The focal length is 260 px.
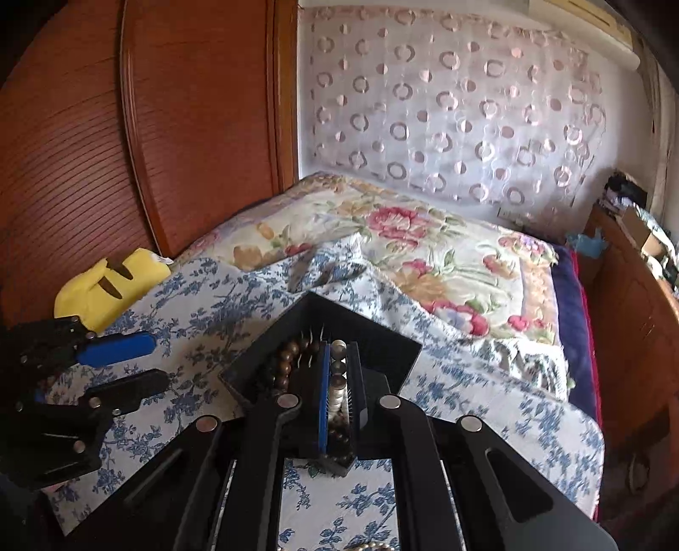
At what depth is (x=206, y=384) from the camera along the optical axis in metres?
0.242

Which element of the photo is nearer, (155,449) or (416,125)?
(155,449)

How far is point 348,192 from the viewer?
4.123ft

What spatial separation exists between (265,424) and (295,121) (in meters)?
2.375

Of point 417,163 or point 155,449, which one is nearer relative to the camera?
point 155,449

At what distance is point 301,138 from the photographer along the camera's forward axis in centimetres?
204.4

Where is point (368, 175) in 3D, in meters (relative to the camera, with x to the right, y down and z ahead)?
(0.253, -0.907, 2.011)

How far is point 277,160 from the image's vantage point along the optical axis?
123.8cm

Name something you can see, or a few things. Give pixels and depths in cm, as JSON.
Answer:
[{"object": "beads", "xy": [338, 369], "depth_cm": 12.3}]

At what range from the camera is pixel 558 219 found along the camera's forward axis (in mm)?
1388

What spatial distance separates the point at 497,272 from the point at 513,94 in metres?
1.365

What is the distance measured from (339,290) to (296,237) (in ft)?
1.384

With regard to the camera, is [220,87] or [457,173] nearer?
[220,87]

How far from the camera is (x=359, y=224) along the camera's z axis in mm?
1058

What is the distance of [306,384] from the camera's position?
0.297ft

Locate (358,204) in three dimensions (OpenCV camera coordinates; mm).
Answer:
(96, -385, 1201)

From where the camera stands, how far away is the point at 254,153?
1077 millimetres

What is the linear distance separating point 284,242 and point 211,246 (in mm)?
262
